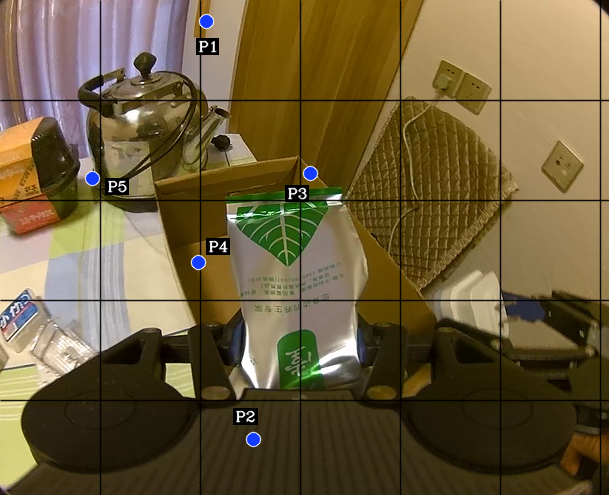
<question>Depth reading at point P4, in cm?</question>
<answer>39.7 cm</answer>
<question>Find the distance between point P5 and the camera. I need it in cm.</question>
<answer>43.6 cm</answer>
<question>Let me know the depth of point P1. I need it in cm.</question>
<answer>65.7 cm</answer>
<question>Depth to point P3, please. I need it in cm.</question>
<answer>38.9 cm</answer>
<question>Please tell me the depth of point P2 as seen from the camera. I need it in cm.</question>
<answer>4.6 cm</answer>
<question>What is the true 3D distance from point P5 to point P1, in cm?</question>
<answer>62.3 cm</answer>
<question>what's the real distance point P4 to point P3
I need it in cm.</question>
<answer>20.6 cm</answer>
